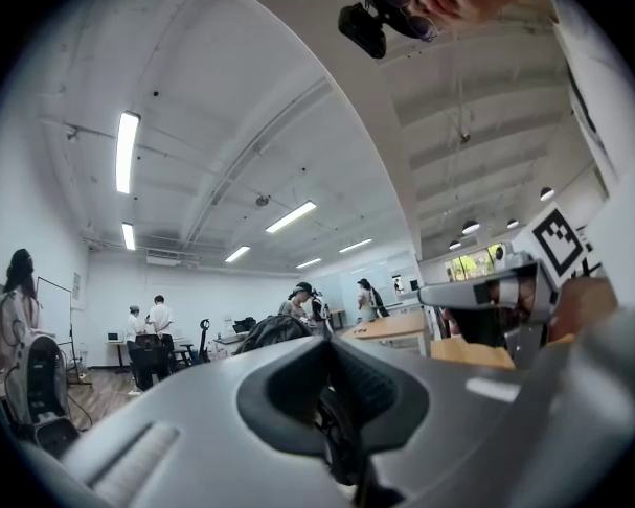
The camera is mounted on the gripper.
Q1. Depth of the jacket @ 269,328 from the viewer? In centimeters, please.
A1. approximately 48.0 cm

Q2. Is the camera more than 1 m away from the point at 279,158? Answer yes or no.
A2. yes

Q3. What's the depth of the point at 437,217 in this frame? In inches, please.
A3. approximately 197.9 in

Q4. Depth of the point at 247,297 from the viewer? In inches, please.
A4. approximately 213.2 in

